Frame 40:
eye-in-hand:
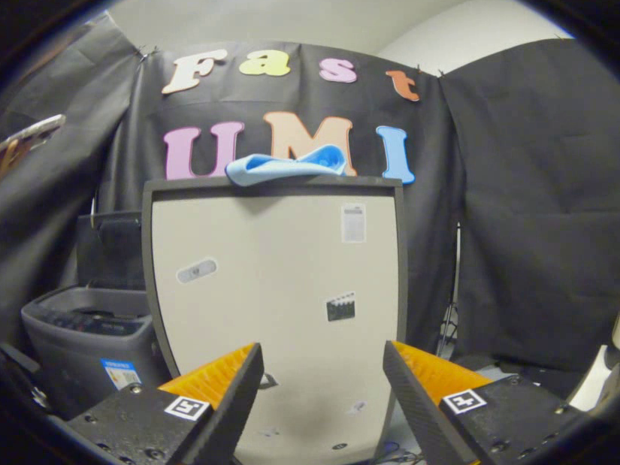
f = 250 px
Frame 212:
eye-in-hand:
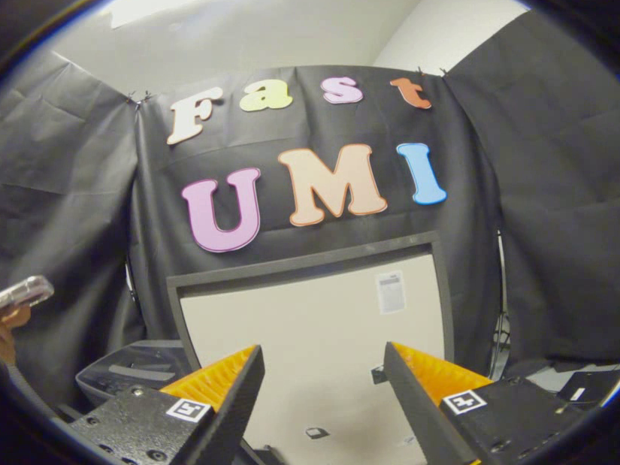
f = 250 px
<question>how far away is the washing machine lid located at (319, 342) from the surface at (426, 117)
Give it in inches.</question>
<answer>45.6</answer>
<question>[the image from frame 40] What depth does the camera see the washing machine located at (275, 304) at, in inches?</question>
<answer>12.3</answer>
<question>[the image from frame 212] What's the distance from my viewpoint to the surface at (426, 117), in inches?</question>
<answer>37.2</answer>
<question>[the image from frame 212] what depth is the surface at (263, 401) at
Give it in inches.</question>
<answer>10.1</answer>
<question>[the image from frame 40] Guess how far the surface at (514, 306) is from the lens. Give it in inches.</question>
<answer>34.1</answer>
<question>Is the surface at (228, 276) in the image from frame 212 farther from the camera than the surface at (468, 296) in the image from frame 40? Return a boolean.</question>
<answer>False</answer>
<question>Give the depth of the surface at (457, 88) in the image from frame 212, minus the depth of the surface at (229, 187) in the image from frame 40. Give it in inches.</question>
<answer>27.4</answer>
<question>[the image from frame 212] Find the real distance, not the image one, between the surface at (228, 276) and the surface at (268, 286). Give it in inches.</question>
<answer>2.0</answer>
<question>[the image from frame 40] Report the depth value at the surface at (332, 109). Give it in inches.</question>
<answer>34.5</answer>
